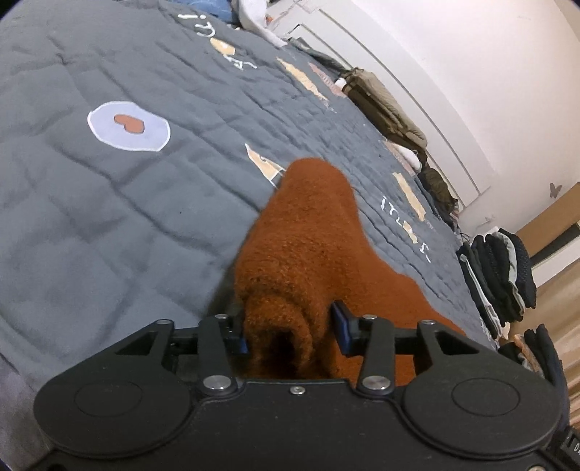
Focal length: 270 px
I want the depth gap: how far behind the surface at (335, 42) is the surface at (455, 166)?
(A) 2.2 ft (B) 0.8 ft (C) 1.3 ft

B

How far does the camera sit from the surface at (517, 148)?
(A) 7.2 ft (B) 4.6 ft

B

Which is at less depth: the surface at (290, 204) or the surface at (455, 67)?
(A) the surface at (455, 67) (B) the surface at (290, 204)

B

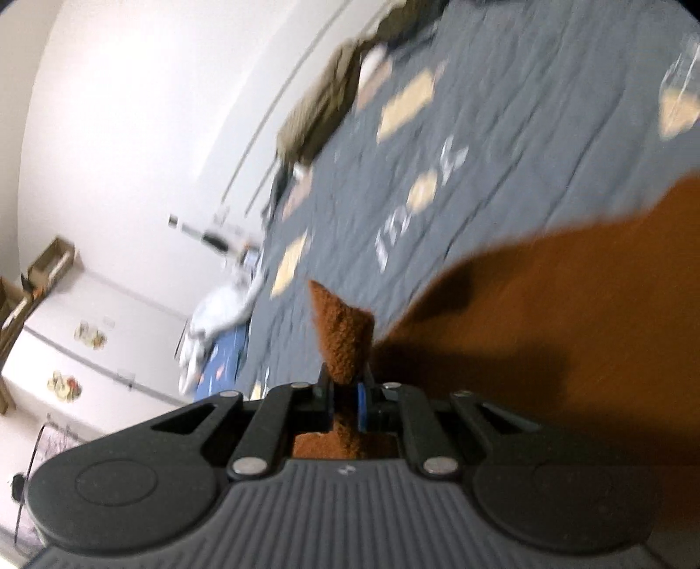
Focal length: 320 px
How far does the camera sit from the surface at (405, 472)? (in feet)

0.2 ft

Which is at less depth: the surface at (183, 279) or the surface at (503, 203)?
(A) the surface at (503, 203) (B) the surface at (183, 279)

A

